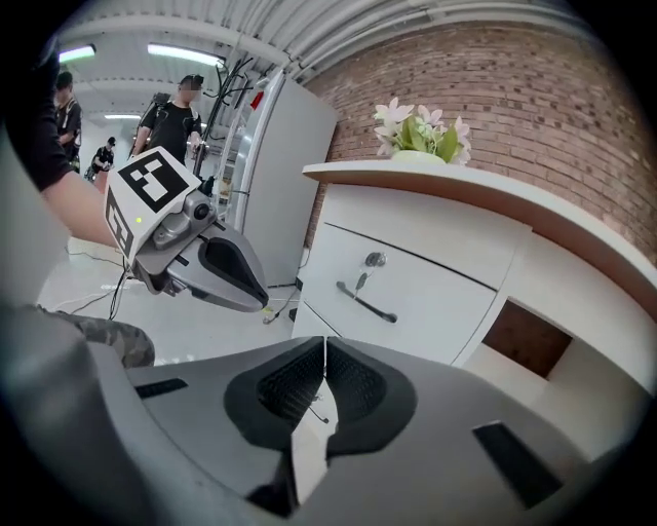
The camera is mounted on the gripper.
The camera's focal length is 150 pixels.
Input: When you look at this picture and think about how far things are from the camera, which would you say is nearer, the spot at (x=304, y=149) or the spot at (x=465, y=273)?
Output: spot at (x=465, y=273)
Input: Could you work out the distance between the spot at (x=315, y=321) and the spot at (x=252, y=143) (mm)? Number only.
Output: 1018
Input: Guess how far the spot at (x=252, y=143) is from the lens. (in mm) Number only.
Output: 741
Input: Which of the spot at (x=317, y=146) and the spot at (x=349, y=236) is the camera farther from?
Output: spot at (x=317, y=146)
Input: What's the depth of the spot at (x=383, y=191) in this frame (mm)? Number only.
Output: 221
